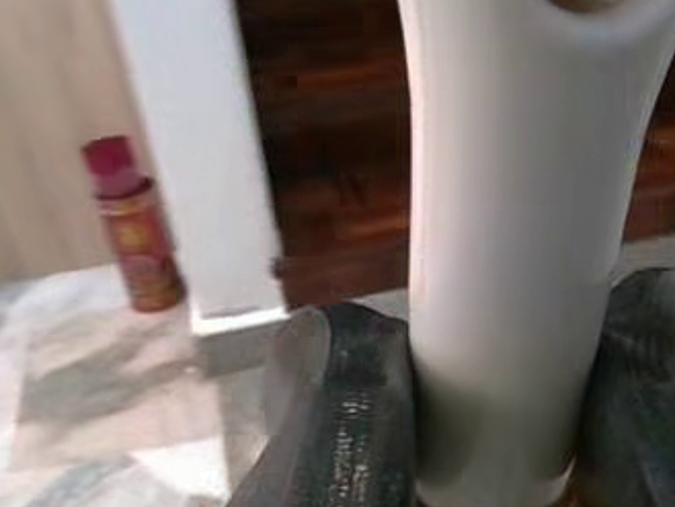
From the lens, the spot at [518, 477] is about 88 mm away.
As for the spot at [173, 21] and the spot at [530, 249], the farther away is the spot at [173, 21].
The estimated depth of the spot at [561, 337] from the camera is 79 mm.
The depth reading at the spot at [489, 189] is 71 mm.
